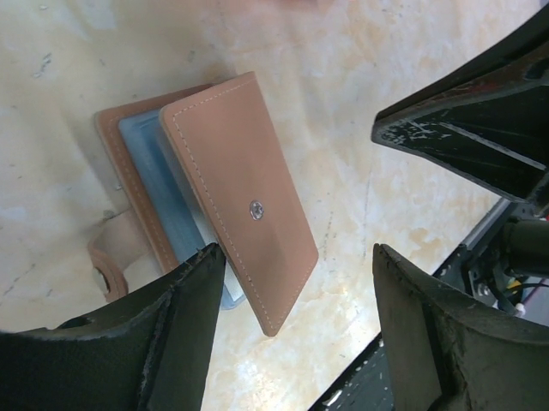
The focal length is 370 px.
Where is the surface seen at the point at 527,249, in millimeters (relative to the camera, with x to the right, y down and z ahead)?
(264, 46, 369)

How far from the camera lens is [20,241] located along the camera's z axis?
5.62 inches

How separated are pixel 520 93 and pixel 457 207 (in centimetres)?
23.0

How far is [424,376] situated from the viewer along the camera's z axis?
88 mm

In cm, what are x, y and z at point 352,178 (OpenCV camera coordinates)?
(5.5, -1.9, 25.4)

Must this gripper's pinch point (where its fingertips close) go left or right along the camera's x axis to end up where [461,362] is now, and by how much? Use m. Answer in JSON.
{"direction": "right", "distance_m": 0.026}

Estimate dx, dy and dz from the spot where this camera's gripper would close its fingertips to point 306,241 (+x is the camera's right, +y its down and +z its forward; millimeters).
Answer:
(8, 0, 47)

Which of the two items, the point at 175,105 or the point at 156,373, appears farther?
the point at 175,105

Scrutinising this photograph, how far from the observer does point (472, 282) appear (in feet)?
1.15

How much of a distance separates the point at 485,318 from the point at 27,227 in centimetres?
15.4

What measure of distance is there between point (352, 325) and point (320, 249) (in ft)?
0.22

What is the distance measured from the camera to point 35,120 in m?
0.14

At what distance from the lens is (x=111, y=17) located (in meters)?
0.16

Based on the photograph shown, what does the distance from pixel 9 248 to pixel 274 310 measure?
104 millimetres

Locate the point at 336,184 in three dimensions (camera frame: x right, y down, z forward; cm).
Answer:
(4.2, -1.4, 24.4)

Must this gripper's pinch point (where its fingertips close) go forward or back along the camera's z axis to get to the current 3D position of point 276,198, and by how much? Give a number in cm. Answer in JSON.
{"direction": "forward", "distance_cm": 2.7}

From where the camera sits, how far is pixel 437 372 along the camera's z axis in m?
0.08

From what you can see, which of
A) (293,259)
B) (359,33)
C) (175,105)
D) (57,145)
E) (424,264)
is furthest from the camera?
(424,264)

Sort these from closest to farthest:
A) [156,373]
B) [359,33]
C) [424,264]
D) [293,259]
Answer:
1. [156,373]
2. [293,259]
3. [359,33]
4. [424,264]

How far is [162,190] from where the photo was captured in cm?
15.4

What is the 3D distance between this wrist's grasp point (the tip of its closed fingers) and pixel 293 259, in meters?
0.03

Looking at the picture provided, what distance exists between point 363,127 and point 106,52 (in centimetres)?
16.7

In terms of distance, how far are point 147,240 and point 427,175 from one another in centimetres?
24.1

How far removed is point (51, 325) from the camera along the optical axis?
5.89 inches

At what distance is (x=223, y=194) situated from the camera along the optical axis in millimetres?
143

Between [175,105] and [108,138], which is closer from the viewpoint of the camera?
[175,105]

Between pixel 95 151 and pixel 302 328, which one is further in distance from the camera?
pixel 302 328
